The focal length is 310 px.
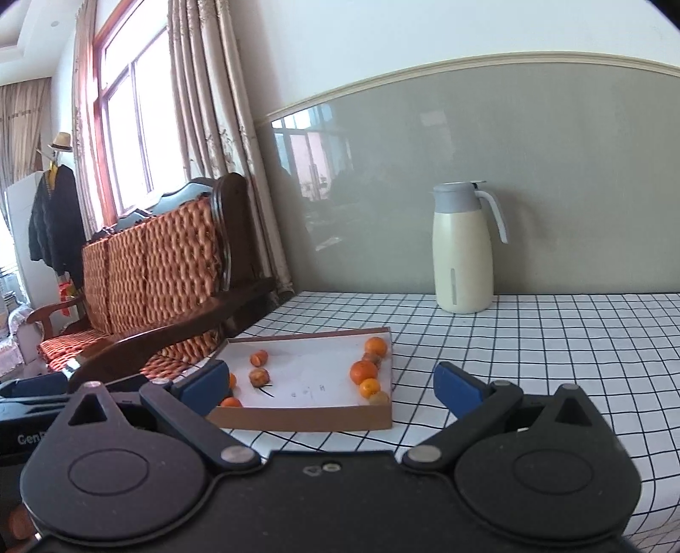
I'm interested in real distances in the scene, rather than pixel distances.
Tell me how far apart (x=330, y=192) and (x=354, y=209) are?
0.09m

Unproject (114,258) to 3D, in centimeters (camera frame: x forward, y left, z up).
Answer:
(129.6, 108.1, 15.0)

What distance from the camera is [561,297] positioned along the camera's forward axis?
22.95 inches

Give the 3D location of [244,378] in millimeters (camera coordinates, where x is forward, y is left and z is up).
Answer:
(552, 162, -163)

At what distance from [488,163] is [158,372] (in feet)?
3.72

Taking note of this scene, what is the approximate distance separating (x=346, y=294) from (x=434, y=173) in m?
0.40

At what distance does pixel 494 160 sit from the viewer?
60.4 centimetres

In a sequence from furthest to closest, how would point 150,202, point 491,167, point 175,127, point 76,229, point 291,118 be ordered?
point 76,229, point 150,202, point 175,127, point 291,118, point 491,167

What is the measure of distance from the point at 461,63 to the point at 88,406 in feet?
2.69

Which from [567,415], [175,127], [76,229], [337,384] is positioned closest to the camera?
[567,415]

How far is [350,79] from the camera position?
2.309 feet

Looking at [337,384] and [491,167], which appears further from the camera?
[491,167]

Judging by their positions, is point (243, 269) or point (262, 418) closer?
point (262, 418)

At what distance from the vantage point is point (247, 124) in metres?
0.83

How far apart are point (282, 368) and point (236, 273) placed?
1.363 ft

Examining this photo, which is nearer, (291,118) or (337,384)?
(337,384)

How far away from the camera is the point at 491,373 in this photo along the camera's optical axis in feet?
1.42

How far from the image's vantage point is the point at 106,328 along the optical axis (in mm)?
1416

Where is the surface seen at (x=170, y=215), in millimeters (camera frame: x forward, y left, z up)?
(971, 558, 255)

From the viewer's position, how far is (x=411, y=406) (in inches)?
16.25

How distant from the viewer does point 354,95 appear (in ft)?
2.32

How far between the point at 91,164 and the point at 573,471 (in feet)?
7.63

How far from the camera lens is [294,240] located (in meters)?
0.96
